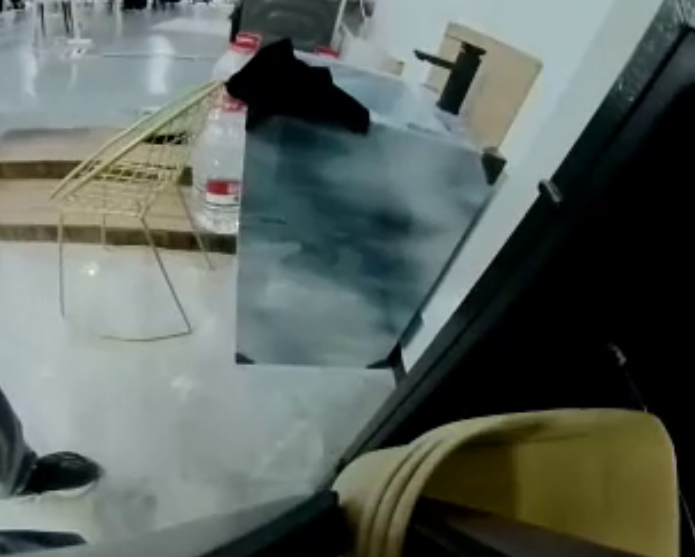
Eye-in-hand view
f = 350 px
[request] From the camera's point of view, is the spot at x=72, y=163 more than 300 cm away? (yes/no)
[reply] No
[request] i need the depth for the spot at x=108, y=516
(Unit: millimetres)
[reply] Roughly 662 mm.
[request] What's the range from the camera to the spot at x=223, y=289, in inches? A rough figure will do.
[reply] Somewhere near 51 in.
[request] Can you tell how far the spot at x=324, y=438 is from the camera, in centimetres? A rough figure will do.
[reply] The camera is 98 cm from the spot at x=324, y=438.
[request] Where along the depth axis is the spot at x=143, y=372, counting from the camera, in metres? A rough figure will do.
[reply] 0.98 m or so.
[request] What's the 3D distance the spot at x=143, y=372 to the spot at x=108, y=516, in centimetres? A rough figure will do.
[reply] ~44 cm
